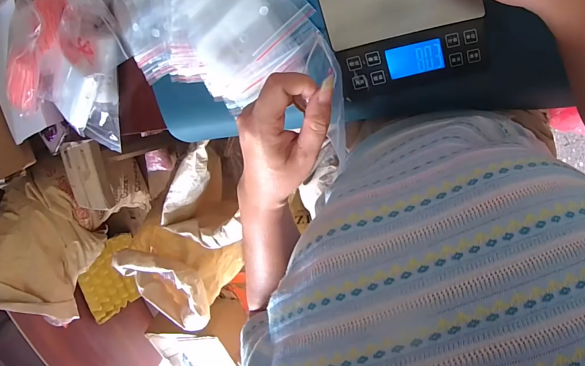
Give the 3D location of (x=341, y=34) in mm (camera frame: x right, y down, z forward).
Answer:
(46, -144, 322)

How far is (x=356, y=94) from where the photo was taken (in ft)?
1.214

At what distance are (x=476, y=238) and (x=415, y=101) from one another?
0.719ft

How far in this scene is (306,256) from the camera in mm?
251

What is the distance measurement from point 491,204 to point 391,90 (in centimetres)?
20.3

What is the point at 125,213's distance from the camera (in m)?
1.209

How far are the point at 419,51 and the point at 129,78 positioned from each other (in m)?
0.386

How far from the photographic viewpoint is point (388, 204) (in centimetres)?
23.6

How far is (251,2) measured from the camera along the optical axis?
35.5 centimetres

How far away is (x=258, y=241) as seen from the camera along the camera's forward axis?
0.338 metres

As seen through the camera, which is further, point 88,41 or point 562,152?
point 562,152

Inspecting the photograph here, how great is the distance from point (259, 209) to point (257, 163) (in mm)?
58

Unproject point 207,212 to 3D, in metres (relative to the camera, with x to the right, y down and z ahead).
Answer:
(-0.174, 0.064, 0.713)

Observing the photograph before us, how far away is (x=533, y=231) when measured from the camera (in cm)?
17.3

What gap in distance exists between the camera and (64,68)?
1.278 ft

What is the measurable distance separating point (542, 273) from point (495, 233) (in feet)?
0.129

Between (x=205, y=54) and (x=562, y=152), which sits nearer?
(x=205, y=54)

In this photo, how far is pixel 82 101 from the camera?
0.409 m

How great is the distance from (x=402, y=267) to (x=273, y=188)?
4.81 inches

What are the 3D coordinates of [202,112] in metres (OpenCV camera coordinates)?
(-0.114, -0.084, 0.427)
